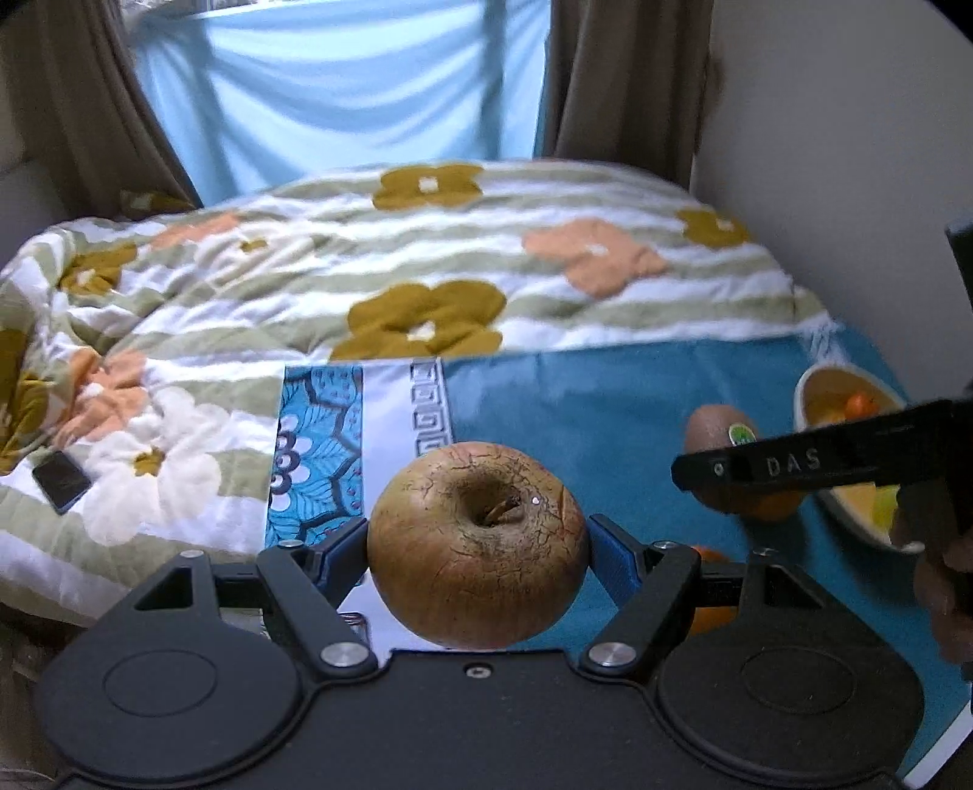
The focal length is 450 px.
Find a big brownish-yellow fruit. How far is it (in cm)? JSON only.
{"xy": [478, 541], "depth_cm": 11.3}
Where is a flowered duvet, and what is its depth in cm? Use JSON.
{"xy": [146, 341], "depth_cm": 70.3}
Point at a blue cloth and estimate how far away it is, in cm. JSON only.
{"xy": [261, 97], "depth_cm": 106.3}
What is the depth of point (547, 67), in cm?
113.8
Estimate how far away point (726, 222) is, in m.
0.99
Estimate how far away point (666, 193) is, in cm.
112.3
